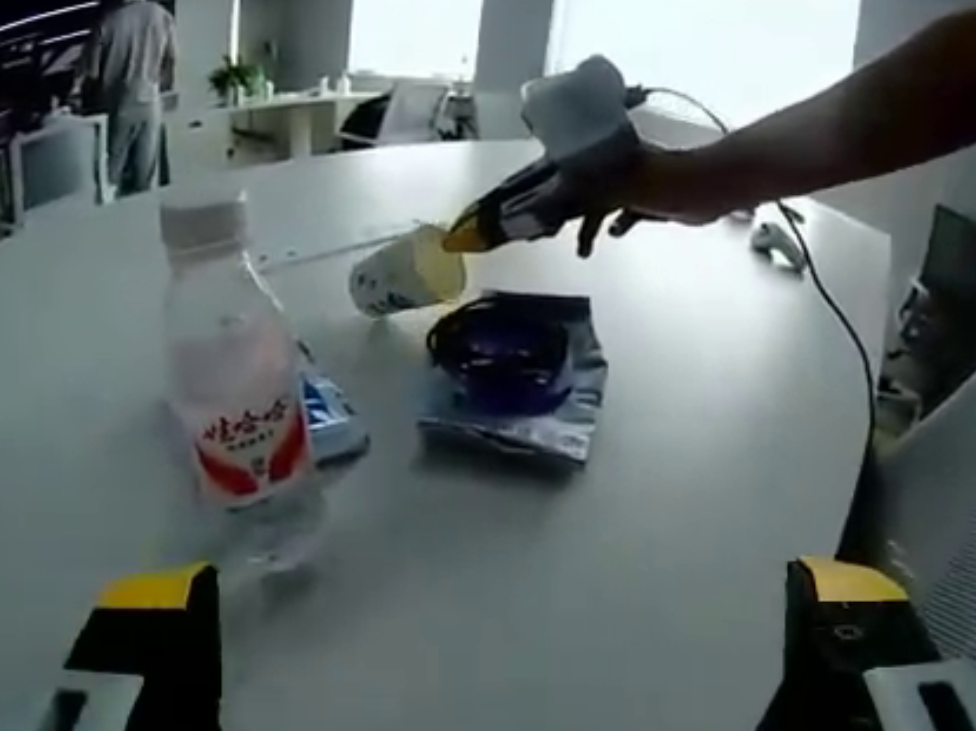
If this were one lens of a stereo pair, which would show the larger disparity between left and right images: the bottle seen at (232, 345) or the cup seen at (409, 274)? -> the bottle
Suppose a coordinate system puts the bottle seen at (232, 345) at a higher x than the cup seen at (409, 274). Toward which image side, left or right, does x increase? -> left
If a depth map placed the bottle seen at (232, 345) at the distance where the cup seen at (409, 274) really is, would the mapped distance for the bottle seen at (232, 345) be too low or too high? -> too high
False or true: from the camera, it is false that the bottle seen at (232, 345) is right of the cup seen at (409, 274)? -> true
